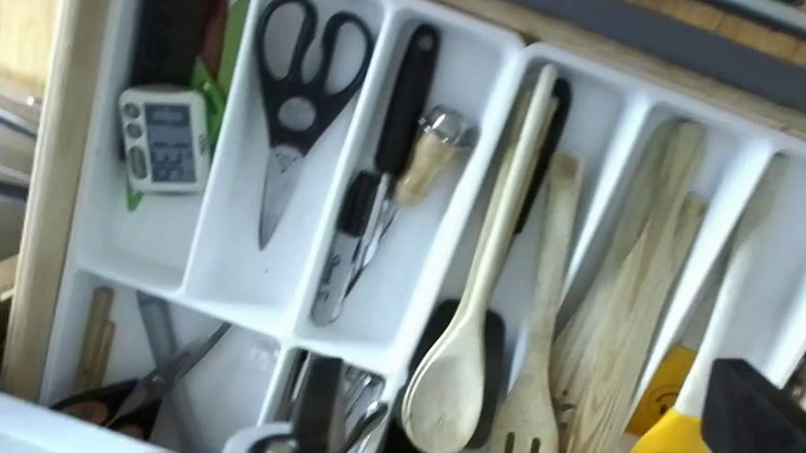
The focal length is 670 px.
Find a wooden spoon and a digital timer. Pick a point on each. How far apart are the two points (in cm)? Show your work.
Wooden spoon: at (447, 403), depth ~ 51.6 cm
Digital timer: at (167, 141), depth ~ 51.7 cm
Gap in the image plane ~ 29.5 cm
Depth gap = 51.7 - 51.6 = 0.1 cm
Total distance = sqrt(gap in the image plane**2 + depth gap**2) = sqrt(29.5**2 + 0.1**2) = 29.5 cm
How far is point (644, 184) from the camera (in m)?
0.502
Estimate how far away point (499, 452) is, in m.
0.548
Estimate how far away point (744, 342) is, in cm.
52.7
